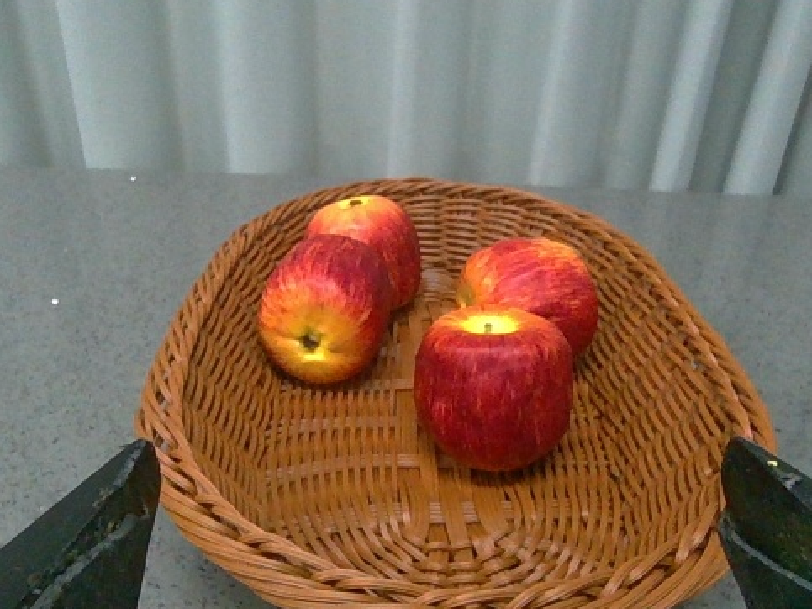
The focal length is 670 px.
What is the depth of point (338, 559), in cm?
25.0
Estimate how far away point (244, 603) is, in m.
0.25
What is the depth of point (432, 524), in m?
0.27
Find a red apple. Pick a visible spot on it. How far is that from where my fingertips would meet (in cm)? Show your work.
Where the fingertips would meet: pixel (427, 451), depth ≈ 10.2 cm
Red apple: pixel (323, 312), depth ≈ 31.6 cm
Forward = object depth - fingertip depth = 31.6 - 10.2 = 21.4 cm
Right of the fingertips ≈ -3.0 cm
Down from the fingertips ≈ -2.0 cm
Straight-line distance = sqrt(forward^2 + right^2 + down^2) = sqrt(21.4^2 + (-3.0)^2 + (-2.0)^2) = 21.7 cm
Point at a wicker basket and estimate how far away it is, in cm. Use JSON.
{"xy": [442, 572], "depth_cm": 24.5}
